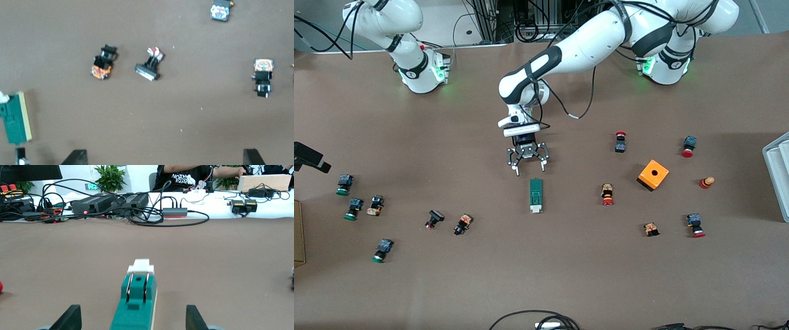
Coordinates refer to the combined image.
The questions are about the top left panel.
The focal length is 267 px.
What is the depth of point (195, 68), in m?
0.572
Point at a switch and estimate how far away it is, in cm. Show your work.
Pixel: (12, 115)
Endpoints: (7, 94), (18, 144)
Size in pixels = √((18 − 7)² + (144 − 94)²) = 51 px
Real size ≈ 12.4 cm
Distance = focal length × real size / size in pixels = 267 × 12.4 / 51 = 64.9 cm
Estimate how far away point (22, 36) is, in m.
0.651
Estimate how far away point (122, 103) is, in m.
0.610
